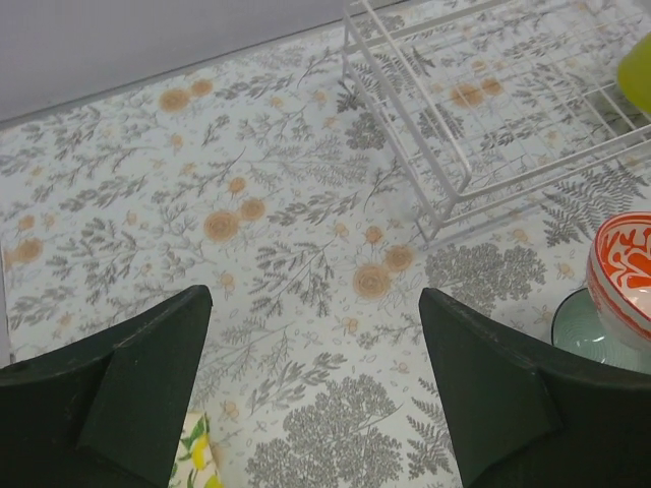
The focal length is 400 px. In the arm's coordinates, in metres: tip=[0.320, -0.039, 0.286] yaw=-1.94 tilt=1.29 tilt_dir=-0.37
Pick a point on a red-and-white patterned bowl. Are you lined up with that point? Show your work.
Red-and-white patterned bowl: pixel (627, 279)
Where the gripper would land if lowered vertically: (319, 374)
Offset right in the image ≈ 0.229 m
Offset up in the image ≈ 0.053 m
Image right, in the arm's axes = (cos(yaw), sin(yaw)) = (cos(-1.94), sin(-1.94)) = (-0.361, -0.933)
Image up, in the arm's axes = (-sin(yaw), cos(yaw)) = (0.933, -0.361)
Move = offset right × image right + offset up × image up = 0.229 × (-0.361, -0.933) + 0.053 × (0.933, -0.361) = (-0.033, -0.233) m
New position = tip + move = (0.320, -0.039) + (-0.033, -0.233) = (0.287, -0.272) m
Length of the move = √((-0.033)² + (-0.233)²) = 0.235 m
Lined up (within 0.02 m)? 0.235 ≥ 0.02, so no
